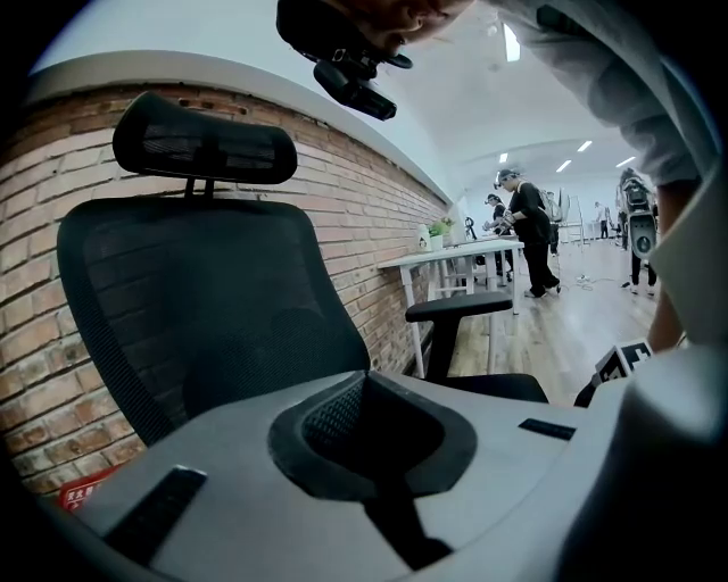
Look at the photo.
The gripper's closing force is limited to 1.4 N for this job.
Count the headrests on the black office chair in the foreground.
There is one headrest.
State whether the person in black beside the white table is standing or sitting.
Standing
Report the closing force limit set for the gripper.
The closing force limit is 1.4 N.
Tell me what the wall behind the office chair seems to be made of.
Brick
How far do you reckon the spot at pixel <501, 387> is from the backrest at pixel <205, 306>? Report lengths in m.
0.601
